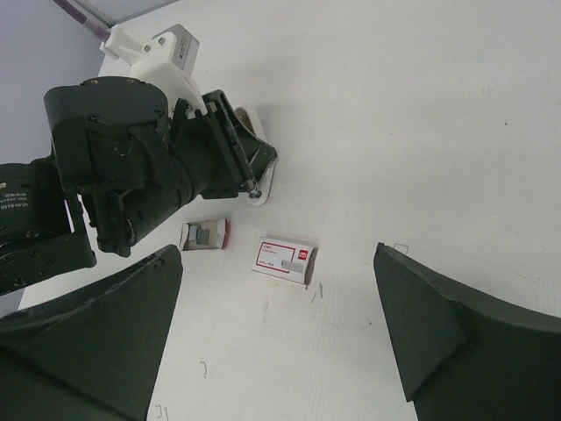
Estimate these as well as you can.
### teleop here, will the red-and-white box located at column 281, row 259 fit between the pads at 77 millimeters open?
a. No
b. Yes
b

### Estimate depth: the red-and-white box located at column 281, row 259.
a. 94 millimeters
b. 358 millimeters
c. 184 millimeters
b

